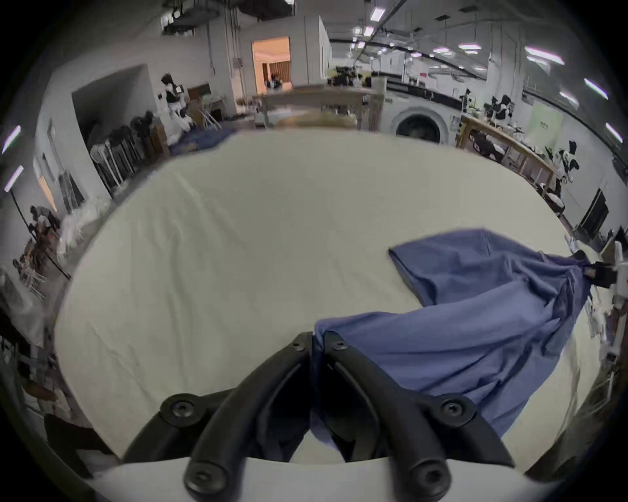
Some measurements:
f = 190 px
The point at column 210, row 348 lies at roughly 176 mm from the camera.
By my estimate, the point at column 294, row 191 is 361 mm from the camera.
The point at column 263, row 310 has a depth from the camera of 208 mm.
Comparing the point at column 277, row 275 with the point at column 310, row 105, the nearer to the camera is the point at column 277, row 275.
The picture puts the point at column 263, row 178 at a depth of 403 mm.
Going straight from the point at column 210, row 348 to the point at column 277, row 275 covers 126 mm.
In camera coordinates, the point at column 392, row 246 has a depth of 265 mm.
